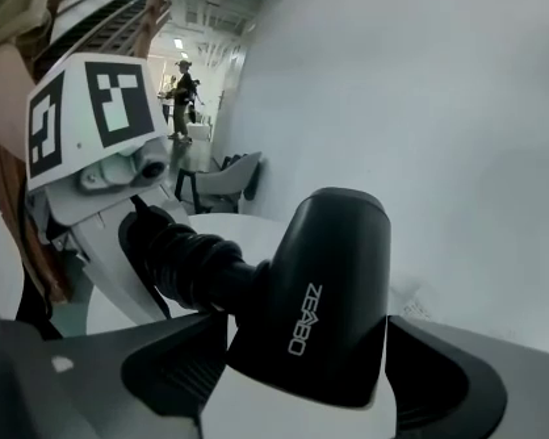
The barrel seen at (325, 280) sits 3.7 inches from the camera.
Going straight from the barrel seen at (325, 280) to the surface at (352, 71) covers 28.7 inches.
The surface at (352, 71) appears at a camera distance of 21.2 inches.
In terms of distance to the camera, between the surface at (381, 104) and the surface at (441, 302) the larger belongs to the surface at (381, 104).
